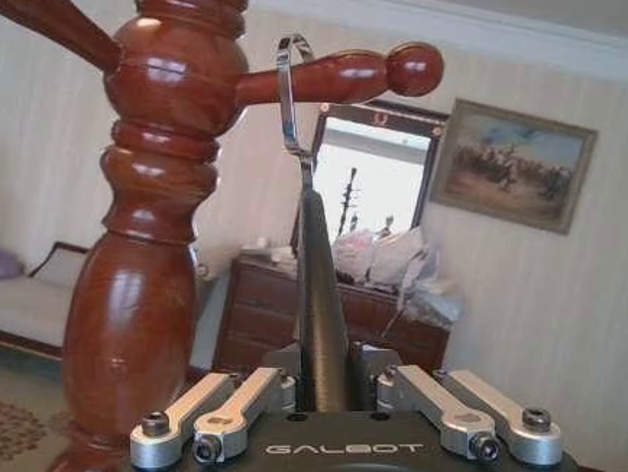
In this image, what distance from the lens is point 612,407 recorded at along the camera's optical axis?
3.362m

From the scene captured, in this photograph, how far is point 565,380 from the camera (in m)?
3.374

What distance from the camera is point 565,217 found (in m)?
3.316

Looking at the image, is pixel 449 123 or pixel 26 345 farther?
pixel 449 123

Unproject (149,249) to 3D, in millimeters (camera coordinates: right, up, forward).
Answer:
(-103, -9, 356)

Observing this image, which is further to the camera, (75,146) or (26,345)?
(75,146)

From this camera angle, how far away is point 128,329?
35.4 cm

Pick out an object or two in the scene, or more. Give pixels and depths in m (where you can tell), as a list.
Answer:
- wire hanger (297,154)
- coat stand (152,241): 0.356 m

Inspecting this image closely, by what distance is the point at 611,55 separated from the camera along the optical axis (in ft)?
10.668

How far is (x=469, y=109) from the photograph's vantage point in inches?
130.48

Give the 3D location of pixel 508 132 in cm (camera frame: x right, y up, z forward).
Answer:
(111.6, 59.6, 330.8)

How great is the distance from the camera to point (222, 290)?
342.9 centimetres

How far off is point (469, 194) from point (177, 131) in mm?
3161

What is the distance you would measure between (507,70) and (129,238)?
3.324 metres

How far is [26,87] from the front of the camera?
3.475 m

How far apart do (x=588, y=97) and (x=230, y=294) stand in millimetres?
2292

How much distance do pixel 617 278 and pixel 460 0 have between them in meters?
1.812

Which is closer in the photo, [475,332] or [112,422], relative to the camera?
[112,422]
